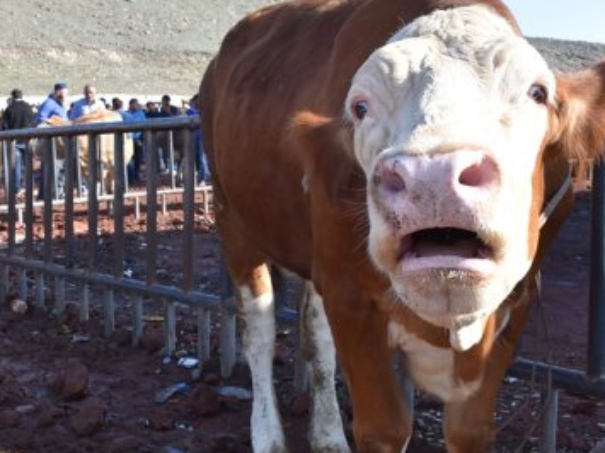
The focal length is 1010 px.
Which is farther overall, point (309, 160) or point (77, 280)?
point (77, 280)

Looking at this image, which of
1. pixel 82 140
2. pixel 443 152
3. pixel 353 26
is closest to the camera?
pixel 443 152

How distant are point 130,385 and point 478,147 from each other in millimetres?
3859

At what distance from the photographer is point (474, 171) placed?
7.67 ft

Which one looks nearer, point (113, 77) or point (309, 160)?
point (309, 160)

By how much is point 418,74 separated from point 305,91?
126 cm

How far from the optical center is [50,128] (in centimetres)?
747

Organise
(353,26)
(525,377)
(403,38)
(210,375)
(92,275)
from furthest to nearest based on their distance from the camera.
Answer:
1. (92,275)
2. (210,375)
3. (525,377)
4. (353,26)
5. (403,38)

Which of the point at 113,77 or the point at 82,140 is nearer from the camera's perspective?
the point at 82,140

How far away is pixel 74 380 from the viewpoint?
217 inches

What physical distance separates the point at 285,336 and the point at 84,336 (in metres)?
1.41

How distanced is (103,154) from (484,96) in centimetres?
1397

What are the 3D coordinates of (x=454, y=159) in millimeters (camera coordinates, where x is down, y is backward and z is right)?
(-149, -2314, 333)

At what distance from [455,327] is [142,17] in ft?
252

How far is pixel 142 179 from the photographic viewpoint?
19.3m

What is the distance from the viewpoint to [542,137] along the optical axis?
2.77 metres

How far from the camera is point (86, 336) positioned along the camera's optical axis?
22.8 feet

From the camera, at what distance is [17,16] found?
233 ft

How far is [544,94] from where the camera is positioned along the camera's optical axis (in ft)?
9.08

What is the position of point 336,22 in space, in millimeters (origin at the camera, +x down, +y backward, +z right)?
(-798, -4044, 128)

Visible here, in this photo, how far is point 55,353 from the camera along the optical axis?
6597 millimetres

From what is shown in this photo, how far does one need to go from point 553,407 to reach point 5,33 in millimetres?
66631

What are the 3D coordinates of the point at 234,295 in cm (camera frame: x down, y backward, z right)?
(40, -580, -39)
